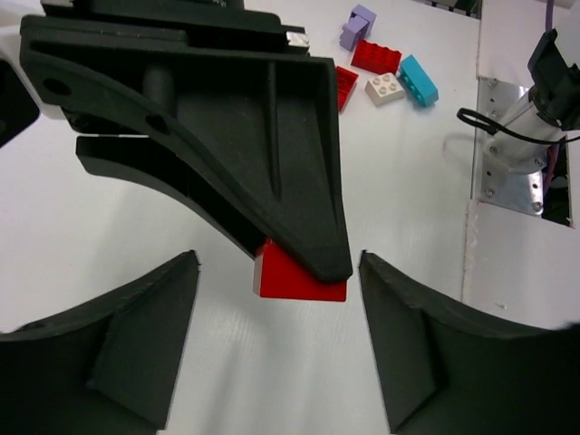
[request] So how long's the red lego at (373, 58)?
A. 91 mm
B. 60 mm
[reply] B
[request] Before the grasp: does the red lego at (373, 58) fit within a 23 mm grip aperture?
A. No
B. Yes
[reply] A
[request] Could you estimate how far the red lego at (373, 58) is from the camera?
A. 480 mm
B. 1970 mm
C. 973 mm
D. 3990 mm
[reply] A
